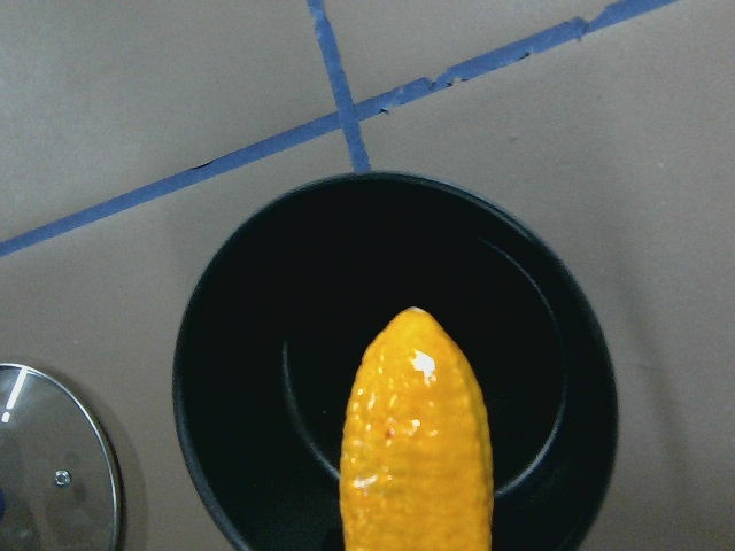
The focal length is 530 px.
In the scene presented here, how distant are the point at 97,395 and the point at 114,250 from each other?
0.318 feet

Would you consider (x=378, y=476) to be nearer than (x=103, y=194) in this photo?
Yes

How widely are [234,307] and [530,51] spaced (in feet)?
0.65

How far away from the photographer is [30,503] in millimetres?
366

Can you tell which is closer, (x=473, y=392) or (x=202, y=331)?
(x=473, y=392)

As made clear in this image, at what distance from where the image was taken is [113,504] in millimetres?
343

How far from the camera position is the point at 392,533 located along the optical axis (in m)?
0.18

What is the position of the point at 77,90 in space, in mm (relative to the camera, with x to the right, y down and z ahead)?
(-197, -124, 357)

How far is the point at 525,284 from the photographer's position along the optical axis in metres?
0.27

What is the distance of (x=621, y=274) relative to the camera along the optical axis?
26.1cm

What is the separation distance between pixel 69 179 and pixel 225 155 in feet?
0.40

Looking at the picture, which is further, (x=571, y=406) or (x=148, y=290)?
(x=148, y=290)

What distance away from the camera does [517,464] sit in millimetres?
271

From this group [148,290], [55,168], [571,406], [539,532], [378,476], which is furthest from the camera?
[55,168]

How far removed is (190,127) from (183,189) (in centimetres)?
3.9

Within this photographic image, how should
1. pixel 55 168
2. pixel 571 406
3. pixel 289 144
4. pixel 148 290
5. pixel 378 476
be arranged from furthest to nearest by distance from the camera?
1. pixel 55 168
2. pixel 148 290
3. pixel 289 144
4. pixel 571 406
5. pixel 378 476

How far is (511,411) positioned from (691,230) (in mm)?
123

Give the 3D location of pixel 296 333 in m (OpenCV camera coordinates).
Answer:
(-0.041, 0.034, 0.302)

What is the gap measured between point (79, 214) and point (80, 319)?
71 millimetres

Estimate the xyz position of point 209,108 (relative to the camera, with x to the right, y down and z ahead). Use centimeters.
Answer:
(-9.8, -10.2, 32.8)

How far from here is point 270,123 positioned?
0.32 m

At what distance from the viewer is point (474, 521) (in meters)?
0.18

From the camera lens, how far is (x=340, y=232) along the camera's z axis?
0.28 m
